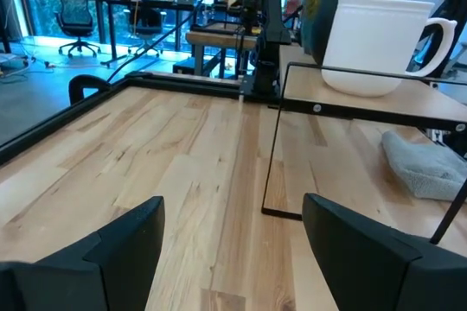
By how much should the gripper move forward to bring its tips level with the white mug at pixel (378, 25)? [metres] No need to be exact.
0.21 metres more.
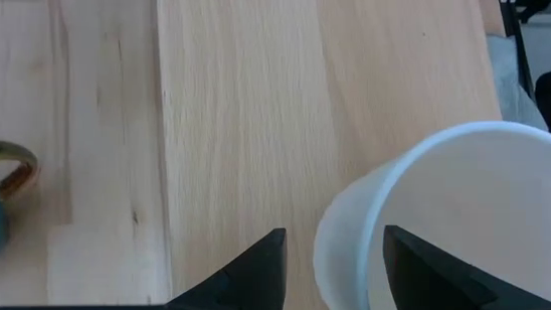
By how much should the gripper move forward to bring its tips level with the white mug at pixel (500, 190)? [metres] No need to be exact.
0.03 metres more.
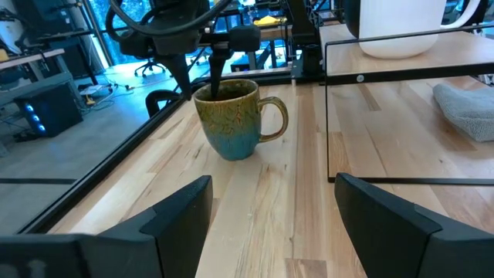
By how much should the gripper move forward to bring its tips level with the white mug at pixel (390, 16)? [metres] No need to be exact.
0.21 metres more.
